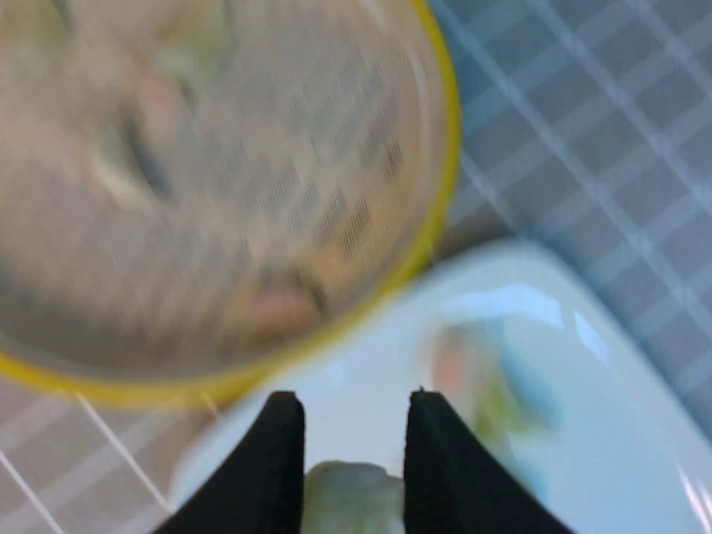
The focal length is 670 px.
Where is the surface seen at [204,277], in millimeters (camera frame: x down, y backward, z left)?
(5, -313, 71)

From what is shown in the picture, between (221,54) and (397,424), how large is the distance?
20.0 cm

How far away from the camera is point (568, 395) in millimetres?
345

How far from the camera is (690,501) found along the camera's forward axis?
13.54 inches

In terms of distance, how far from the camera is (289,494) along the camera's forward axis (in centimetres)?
9.2

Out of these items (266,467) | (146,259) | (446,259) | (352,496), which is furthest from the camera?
(446,259)

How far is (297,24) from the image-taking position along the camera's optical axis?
33.1cm

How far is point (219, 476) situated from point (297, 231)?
24.0 cm

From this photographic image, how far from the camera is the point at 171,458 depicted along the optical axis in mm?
327

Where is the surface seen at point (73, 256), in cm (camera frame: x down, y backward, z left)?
(-0.5, -30.5, 13.0)

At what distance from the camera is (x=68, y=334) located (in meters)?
0.30

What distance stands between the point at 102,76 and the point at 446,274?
0.19 meters

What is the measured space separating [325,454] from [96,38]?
0.745 feet

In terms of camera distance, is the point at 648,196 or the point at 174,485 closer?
the point at 174,485

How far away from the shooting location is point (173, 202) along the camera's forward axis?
0.31 m

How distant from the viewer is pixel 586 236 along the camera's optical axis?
0.36 m

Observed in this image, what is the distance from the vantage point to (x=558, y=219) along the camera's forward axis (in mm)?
363

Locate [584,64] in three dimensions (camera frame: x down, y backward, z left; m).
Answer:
(-0.114, -0.381, -0.128)

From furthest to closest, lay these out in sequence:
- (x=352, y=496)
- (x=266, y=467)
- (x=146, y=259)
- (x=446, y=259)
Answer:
(x=446, y=259)
(x=146, y=259)
(x=352, y=496)
(x=266, y=467)

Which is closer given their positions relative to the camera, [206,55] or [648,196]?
[206,55]

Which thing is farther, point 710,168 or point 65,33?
point 710,168

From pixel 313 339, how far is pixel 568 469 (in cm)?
15.4

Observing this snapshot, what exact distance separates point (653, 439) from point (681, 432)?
13mm
